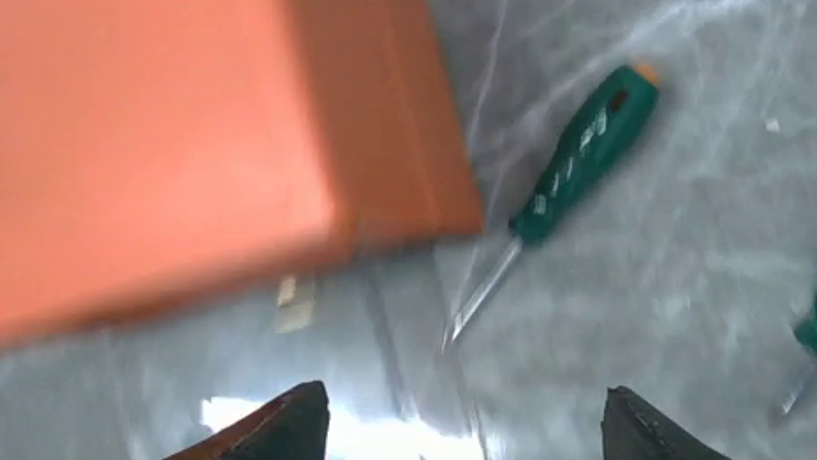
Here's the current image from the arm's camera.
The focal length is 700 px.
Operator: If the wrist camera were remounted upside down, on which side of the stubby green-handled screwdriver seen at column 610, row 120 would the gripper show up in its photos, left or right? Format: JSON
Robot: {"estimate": "right"}
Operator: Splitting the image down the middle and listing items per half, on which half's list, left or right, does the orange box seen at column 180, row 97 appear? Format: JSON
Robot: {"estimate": "left"}
